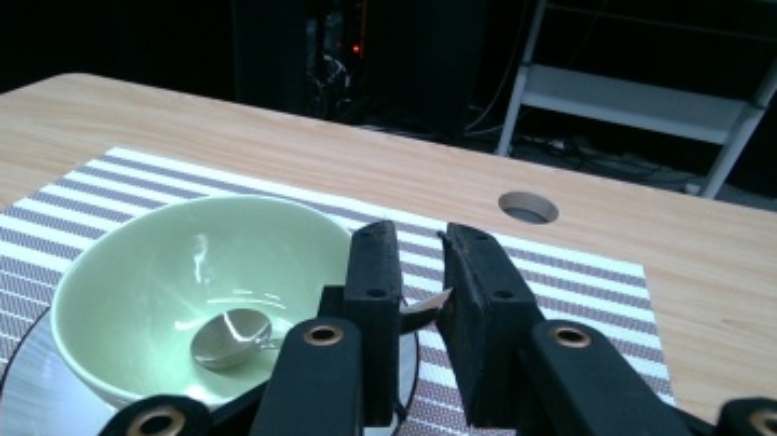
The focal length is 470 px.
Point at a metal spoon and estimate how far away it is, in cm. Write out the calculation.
Location: (227, 337)
Edges: (193, 358), (268, 320)
Size in the image = √((268 - 193)² + (358 - 320)²) = 84 px
Actual size ≈ 3.6 cm
Distance = focal length × actual size / size in the image = 470 × 3.6 / 84 = 20.1 cm
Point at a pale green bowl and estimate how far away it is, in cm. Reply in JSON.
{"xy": [143, 262], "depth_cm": 21.7}
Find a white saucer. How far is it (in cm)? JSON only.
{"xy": [26, 406], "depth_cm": 19.0}
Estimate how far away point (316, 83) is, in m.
1.670
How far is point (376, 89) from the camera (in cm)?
199.7
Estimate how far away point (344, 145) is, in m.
0.456
